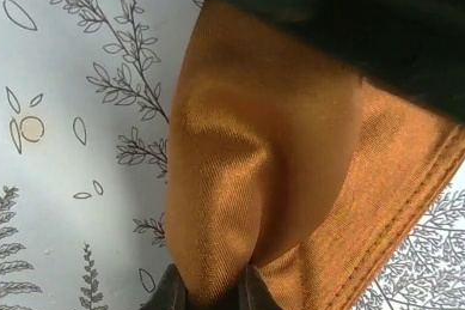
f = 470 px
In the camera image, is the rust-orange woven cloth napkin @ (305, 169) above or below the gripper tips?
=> Above
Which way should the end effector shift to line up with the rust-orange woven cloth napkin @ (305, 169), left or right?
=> Right
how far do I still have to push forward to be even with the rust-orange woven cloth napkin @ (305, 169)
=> 0.3 in
